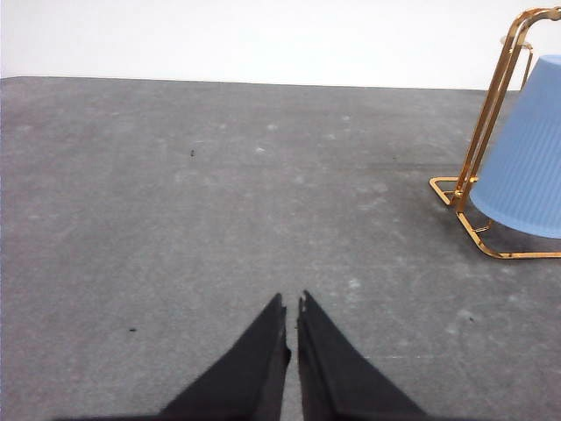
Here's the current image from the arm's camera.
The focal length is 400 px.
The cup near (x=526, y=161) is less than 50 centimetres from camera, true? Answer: yes
